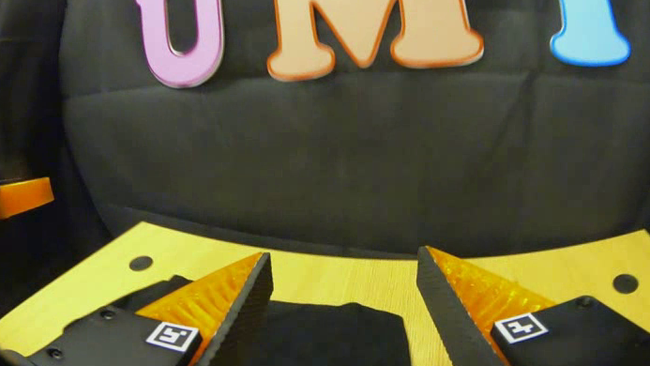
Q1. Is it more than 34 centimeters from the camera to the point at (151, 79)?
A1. yes

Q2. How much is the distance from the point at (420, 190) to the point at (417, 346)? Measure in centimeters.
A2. About 28.1 centimeters.

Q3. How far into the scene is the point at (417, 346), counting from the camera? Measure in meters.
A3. 0.305 meters.

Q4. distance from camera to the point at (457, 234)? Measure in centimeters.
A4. Maybe 49.8 centimeters.

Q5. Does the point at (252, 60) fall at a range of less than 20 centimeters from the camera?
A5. no

